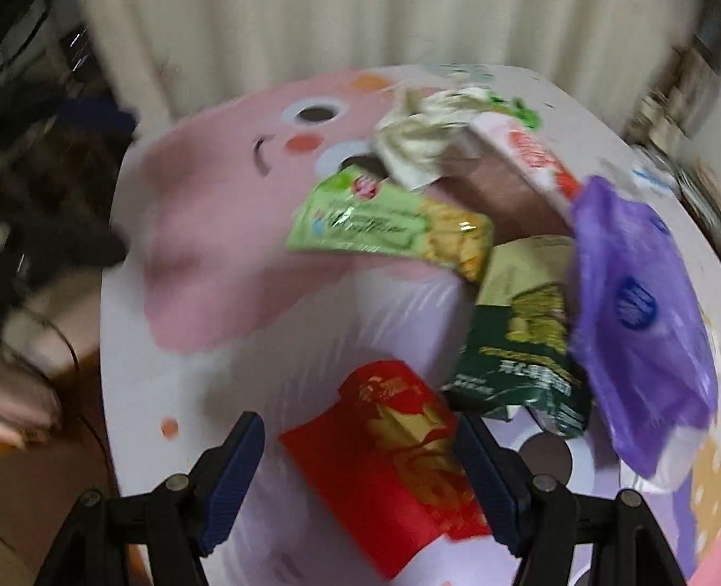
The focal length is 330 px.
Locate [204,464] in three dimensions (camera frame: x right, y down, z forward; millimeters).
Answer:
(-45, 47, 76)

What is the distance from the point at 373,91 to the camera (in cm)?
33.8

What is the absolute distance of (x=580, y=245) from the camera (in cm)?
11.7

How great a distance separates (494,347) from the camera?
143 millimetres

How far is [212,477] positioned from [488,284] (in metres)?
0.154

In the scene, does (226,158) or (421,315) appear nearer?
(421,315)

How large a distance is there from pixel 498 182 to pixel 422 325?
0.100m

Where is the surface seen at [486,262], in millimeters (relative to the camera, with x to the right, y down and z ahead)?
(77, -20, 190)

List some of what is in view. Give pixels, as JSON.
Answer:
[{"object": "red packet", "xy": [400, 470]}]

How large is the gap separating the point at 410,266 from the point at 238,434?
0.147 metres

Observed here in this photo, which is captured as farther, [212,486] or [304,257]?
[304,257]

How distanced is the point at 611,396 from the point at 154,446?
24.4 cm

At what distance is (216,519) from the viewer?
6.0 centimetres

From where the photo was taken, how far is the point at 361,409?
128 millimetres

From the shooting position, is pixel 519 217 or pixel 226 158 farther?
pixel 226 158

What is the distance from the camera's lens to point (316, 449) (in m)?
0.146

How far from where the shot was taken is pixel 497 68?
412 mm

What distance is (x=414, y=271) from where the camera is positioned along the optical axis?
20.5 centimetres
